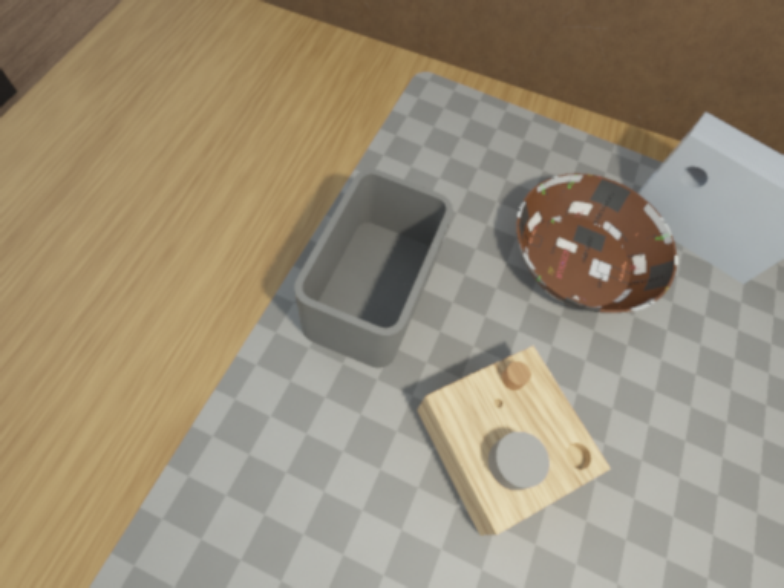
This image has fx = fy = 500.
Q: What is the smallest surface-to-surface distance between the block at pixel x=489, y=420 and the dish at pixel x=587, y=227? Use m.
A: 0.051
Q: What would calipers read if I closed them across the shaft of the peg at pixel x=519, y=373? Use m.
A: 0.016
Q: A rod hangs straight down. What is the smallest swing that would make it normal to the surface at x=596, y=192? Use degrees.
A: 62
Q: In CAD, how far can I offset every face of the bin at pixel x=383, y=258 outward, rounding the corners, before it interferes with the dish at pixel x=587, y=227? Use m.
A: 0.059
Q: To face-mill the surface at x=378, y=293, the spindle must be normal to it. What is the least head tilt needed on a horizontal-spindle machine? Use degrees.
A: 90
